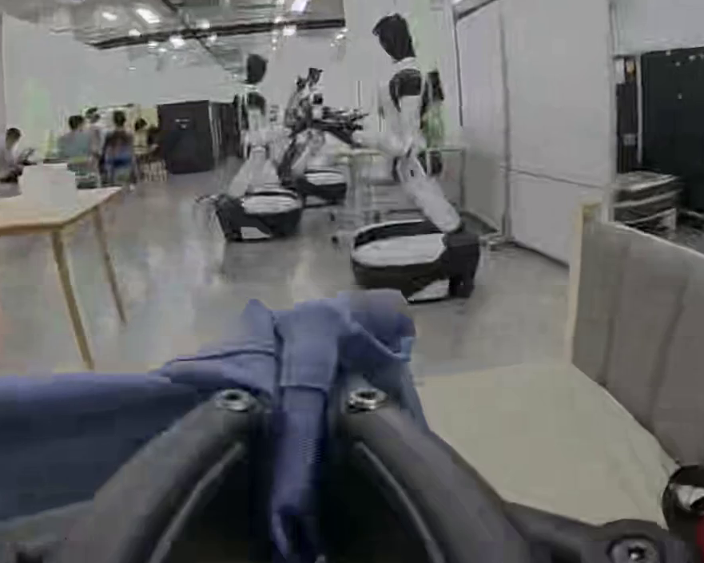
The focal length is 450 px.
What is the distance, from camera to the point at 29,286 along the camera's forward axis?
2846 mm

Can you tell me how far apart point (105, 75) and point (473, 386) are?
26.028 ft

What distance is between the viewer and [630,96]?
3551 mm

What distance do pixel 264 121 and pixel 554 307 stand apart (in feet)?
8.239

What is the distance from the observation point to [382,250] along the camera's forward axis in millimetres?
2422

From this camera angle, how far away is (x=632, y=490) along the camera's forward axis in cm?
62.6

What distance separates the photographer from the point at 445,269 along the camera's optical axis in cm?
238.4

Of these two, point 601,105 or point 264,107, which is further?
point 264,107

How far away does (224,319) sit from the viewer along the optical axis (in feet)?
7.878

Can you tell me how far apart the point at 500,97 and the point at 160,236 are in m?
3.232

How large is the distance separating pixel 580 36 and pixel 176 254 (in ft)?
10.881

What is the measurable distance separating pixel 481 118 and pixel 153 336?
2801mm

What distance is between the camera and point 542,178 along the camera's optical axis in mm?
2760

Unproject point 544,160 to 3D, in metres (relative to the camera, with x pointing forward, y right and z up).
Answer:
(2.690, 1.253, 0.724)

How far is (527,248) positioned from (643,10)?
5.937 metres

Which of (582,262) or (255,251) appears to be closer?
(582,262)

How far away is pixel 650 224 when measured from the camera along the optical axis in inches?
126.67

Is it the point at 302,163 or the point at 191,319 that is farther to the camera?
the point at 302,163

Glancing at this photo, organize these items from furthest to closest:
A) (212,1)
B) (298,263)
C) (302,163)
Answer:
(212,1), (302,163), (298,263)

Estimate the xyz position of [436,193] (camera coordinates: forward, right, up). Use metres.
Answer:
(2.419, 0.467, 0.466)

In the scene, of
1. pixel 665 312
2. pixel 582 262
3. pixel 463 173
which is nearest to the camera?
pixel 665 312

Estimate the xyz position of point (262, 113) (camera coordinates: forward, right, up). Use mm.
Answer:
(3340, -699, 1311)

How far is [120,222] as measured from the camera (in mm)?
4619
